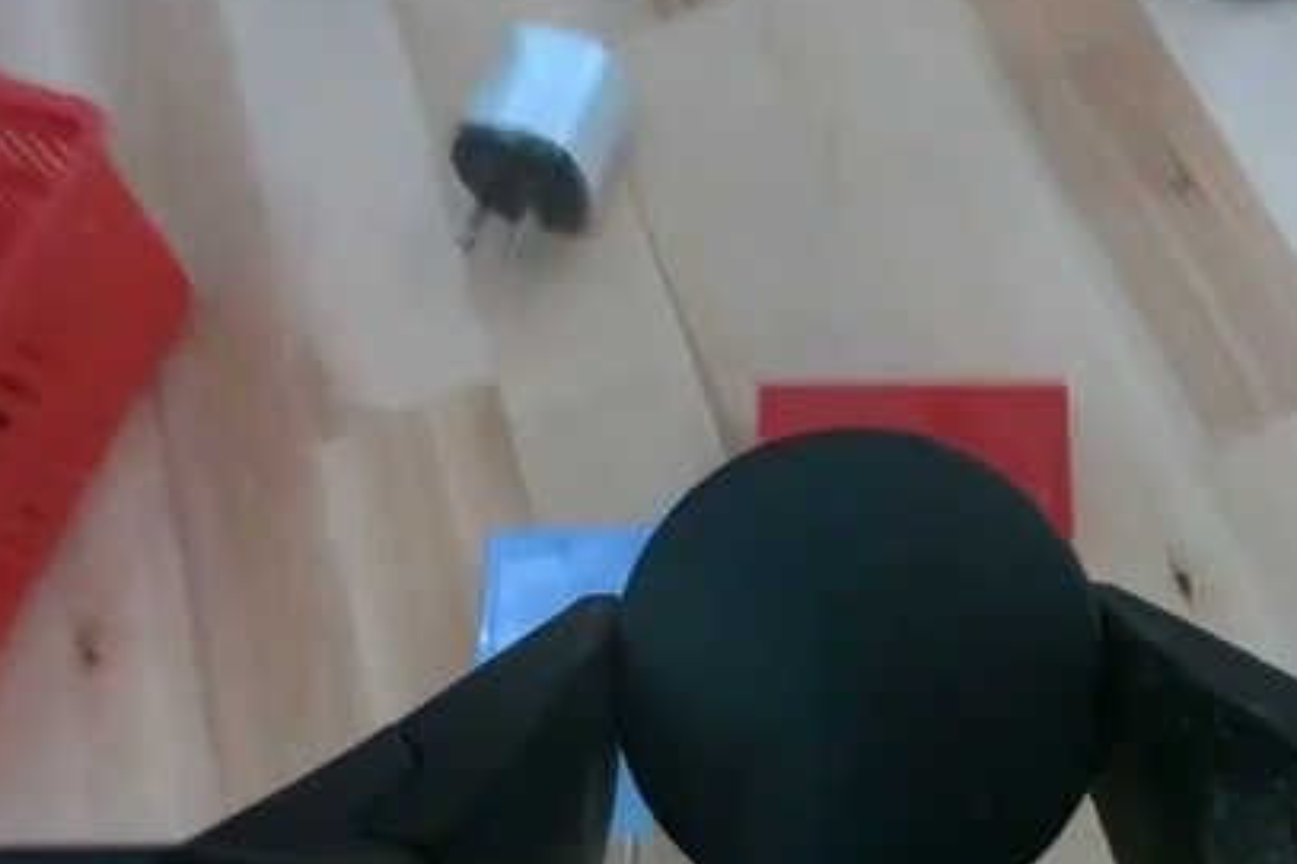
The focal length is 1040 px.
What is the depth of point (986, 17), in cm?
25.4
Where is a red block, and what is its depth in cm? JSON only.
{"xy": [999, 422], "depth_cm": 20.4}
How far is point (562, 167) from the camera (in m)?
0.22
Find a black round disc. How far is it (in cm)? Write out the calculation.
Position in the image: (858, 610)
Edges: (623, 679), (1094, 679)
Size in pixels = 1094 − 623 = 471 px
Real size ≈ 4.3 cm
Depth = focal length × real size / size in pixels = 1040 × 4.3 / 471 = 9.5 cm
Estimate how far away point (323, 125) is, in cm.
26.3
